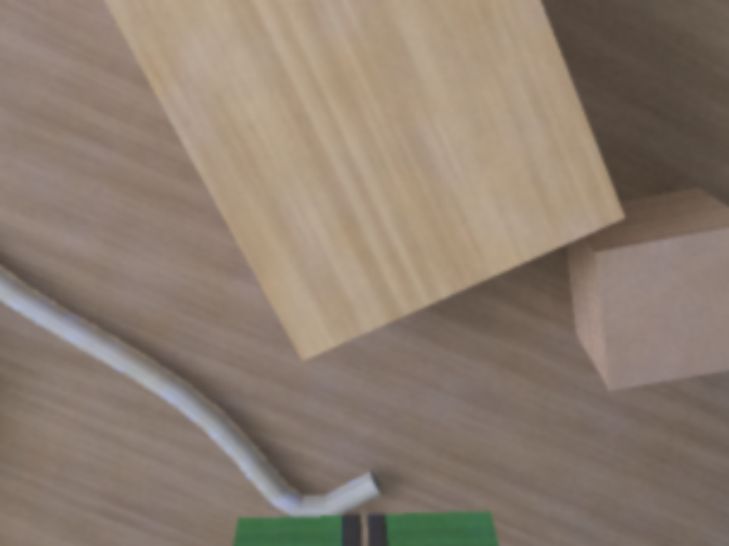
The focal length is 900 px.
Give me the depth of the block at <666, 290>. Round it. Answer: 15 cm
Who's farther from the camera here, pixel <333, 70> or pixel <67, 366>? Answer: pixel <67, 366>
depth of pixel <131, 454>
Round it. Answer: 19 cm
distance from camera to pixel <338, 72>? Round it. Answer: 13 cm
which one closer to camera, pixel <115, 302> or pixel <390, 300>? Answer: pixel <390, 300>
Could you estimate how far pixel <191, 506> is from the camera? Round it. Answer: 20 cm
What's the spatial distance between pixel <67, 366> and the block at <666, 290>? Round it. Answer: 12 cm
